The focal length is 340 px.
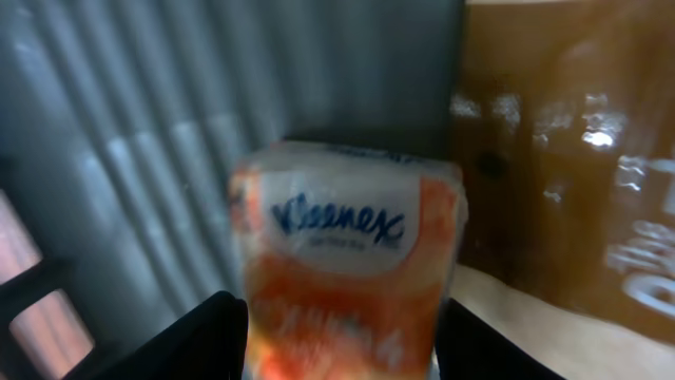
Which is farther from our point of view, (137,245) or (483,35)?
(137,245)

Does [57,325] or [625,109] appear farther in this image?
[57,325]

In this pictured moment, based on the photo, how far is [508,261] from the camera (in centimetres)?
8.6

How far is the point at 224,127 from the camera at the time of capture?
0.10m

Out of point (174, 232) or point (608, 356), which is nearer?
point (608, 356)

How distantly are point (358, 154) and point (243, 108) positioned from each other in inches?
1.57

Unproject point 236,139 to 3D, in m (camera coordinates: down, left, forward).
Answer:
(-0.015, 0.030, 0.100)

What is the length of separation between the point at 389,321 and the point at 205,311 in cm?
4.2

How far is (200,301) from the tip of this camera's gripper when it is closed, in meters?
0.06

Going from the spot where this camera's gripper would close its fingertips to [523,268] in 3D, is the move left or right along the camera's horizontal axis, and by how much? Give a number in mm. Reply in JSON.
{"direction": "right", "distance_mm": 47}

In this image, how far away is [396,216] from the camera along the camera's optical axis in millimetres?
69

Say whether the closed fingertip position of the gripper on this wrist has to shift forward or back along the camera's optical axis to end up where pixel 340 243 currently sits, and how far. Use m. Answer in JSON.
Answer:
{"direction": "back", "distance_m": 0.023}

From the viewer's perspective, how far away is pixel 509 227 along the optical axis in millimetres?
82

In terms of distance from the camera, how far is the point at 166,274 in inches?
4.83

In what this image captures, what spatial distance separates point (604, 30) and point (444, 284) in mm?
56

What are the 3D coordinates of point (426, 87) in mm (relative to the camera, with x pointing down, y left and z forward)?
(-25, -21, 83)

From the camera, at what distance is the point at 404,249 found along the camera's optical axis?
7.1 centimetres

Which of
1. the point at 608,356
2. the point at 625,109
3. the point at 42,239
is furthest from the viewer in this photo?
the point at 42,239

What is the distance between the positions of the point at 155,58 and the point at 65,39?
26 mm

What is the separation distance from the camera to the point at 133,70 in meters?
0.10

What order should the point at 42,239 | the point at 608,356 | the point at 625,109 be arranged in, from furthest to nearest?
the point at 42,239, the point at 608,356, the point at 625,109

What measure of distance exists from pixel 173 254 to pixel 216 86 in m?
0.06

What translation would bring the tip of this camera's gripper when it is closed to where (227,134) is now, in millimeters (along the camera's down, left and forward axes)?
(-50, 32, 5)

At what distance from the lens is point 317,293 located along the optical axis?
0.08 meters

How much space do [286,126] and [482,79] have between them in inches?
2.02

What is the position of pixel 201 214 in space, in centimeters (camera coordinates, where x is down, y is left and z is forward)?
(0.8, 4.5, 11.2)

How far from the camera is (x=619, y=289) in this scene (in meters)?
0.07
